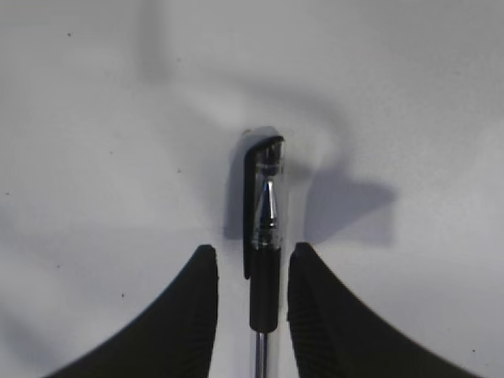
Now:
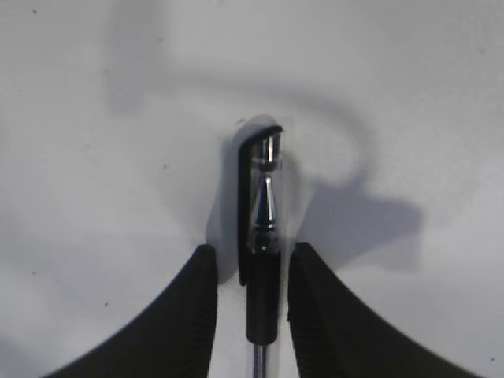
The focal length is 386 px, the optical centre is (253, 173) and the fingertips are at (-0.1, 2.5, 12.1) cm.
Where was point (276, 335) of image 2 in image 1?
[276, 324]
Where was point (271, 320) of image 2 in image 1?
[272, 309]
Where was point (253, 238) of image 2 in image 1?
[257, 235]
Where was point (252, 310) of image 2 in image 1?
[255, 302]
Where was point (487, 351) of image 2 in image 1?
[466, 342]
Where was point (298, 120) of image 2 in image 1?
[297, 128]
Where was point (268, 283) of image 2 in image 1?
[270, 276]
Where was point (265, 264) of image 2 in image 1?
[267, 259]
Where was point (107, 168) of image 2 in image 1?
[129, 170]
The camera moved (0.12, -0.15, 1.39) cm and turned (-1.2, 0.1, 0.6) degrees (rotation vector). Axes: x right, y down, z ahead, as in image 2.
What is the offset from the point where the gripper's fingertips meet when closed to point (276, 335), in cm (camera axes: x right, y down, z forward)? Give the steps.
In image 1: (276, 324)
Lens distortion: small
With the camera's turn undone = (276, 324) rotated by (1.2, -0.1, -0.6) degrees = (277, 314)
Disparity in y = 314 − 335 = -21 px
Pixels from centre = 314 − 173 = 141 px
Depth = (focal length × move down − pixels from centre × move ahead) / disparity = (386 × (-0.15) − 141 × 1.39) / (-21) = (-57.9 − 195.99) / (-21) = -253.89 / (-21) = 12.1 cm
Right of the camera = (x − centre x) × depth / focal length = (276 − 253) × 12.1 / 386 = 0.7 cm
Down from the camera = (y − centre y) × depth / focal length = (335 − 173) × 12.1 / 386 = 5.1 cm
From the fingertips = (right, down, depth) − fingertips = (0.7, 5.1, 12.1) − (-0.1, 2.5, 12.1) = (0.8, 2.6, 0.0) cm
Between the fingers? no
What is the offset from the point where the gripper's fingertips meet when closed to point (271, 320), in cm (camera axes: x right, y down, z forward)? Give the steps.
In image 1: (272, 309)
Lens distortion: small
With the camera's turn undone = (272, 309) rotated by (1.2, -0.1, -0.6) degrees = (273, 300)
Disparity in y = 300 − 320 = -20 px
Pixels from centre = 300 − 173 = 127 px
Depth = (focal length × move down − pixels from centre × move ahead) / disparity = (386 × (-0.15) − 127 × 1.39) / (-20) = (-57.9 − 176.53) / (-20) = -234.43 / (-20) = 11.7 cm
Right of the camera = (x − centre x) × depth / focal length = (271 − 253) × 11.7 / 386 = 0.5 cm
Down from the camera = (y − centre y) × depth / focal length = (320 − 173) × 11.7 / 386 = 4.5 cm
From the fingertips = (right, down, depth) − fingertips = (0.5, 4.5, 11.7) − (-0.1, 2.5, 12.1) = (0.6, 2.0, -0.4) cm
Between the fingers? maybe
